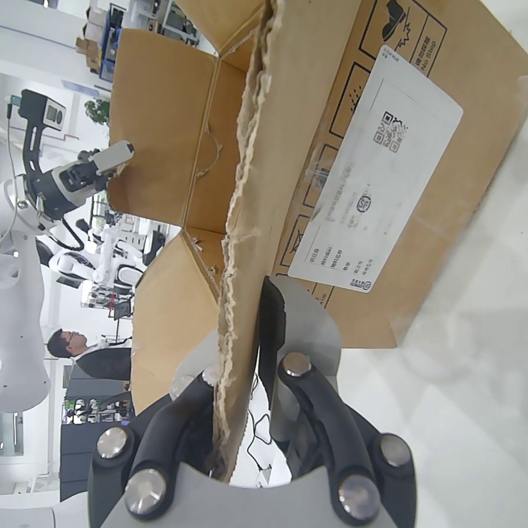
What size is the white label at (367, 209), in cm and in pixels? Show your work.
True size ≈ 12.5 cm
Opposite edges: (335, 286), (424, 75)
Size in pixels = √((424 − 335)² + (286 − 75)²) = 229 px
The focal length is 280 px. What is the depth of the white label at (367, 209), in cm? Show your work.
Depth = focal length × true size ÷ size in pixels = 280 × 12.5 ÷ 229 = 15.3 cm
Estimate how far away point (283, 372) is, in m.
0.083
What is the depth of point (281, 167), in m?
0.081
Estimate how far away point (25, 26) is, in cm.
360.7
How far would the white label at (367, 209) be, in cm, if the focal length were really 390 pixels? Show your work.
Depth = focal length × true size ÷ size in pixels = 390 × 12.5 ÷ 229 = 21.3 cm
